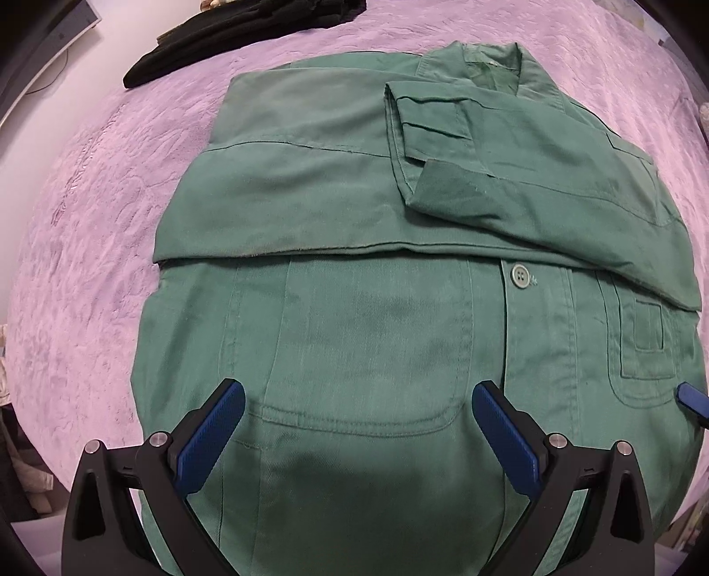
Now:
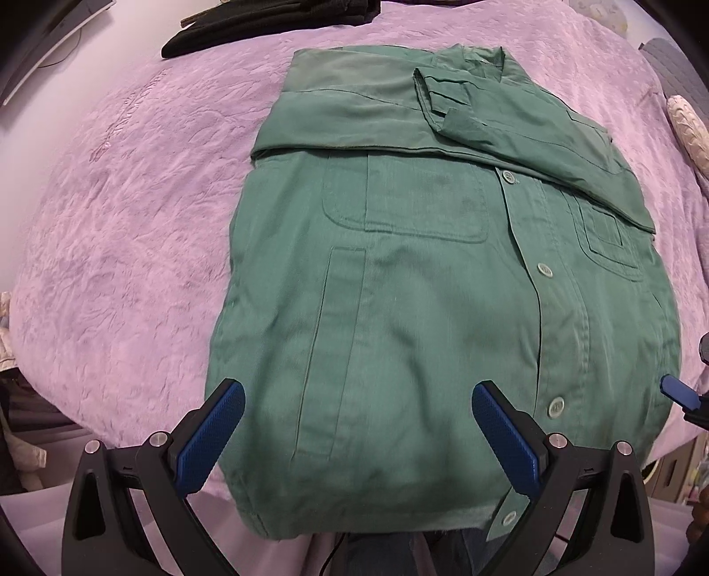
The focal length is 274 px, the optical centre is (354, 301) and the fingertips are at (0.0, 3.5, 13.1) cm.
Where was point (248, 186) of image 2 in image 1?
[142, 322]
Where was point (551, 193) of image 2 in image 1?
[582, 292]
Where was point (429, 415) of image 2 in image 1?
out of view
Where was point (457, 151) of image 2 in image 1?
[436, 242]
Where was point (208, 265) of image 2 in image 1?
[128, 407]
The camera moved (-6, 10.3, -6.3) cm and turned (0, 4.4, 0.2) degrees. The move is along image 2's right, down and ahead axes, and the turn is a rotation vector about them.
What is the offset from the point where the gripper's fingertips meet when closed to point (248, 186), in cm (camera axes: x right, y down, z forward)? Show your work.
In image 1: (142, 322)
Lens distortion: too large to triangulate
Depth ~ 18.4 cm
Right of the camera ~ -8.0 cm
Down from the camera ~ -8.7 cm
Offset = (right, down, depth) - fingertips = (-8.0, -8.7, 18.4) - (0.0, 3.5, 13.1) = (-8.0, -12.2, 5.3) cm
Would the fingertips close on that exact spot? no
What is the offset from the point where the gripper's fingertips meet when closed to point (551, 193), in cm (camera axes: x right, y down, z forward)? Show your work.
In image 1: (582, 292)
Lens distortion: too large to triangulate
Depth ~ 20.2 cm
Right of the camera ~ 19.3 cm
Down from the camera ~ -10.5 cm
Offset = (right, down, depth) - fingertips = (19.3, -10.5, 20.2) - (0.0, 3.5, 13.1) = (19.3, -14.0, 7.1) cm
Would the fingertips close on that exact spot? no
